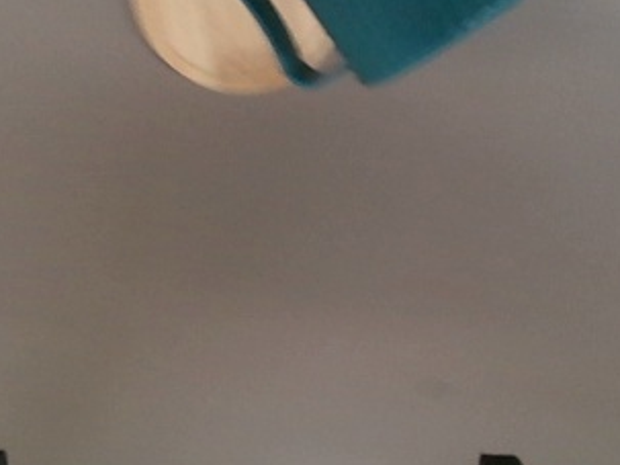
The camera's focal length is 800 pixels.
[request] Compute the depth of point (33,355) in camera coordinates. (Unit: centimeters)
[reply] I'd estimate 60.7 cm.
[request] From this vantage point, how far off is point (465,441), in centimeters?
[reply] Somewhere near 74.5 cm.
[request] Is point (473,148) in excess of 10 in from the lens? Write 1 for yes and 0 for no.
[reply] 1
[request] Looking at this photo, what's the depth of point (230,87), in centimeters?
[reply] Roughly 52.7 cm.
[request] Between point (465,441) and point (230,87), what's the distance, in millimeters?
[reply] About 413 mm, straight-line.
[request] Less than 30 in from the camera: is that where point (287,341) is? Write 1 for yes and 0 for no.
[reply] 1
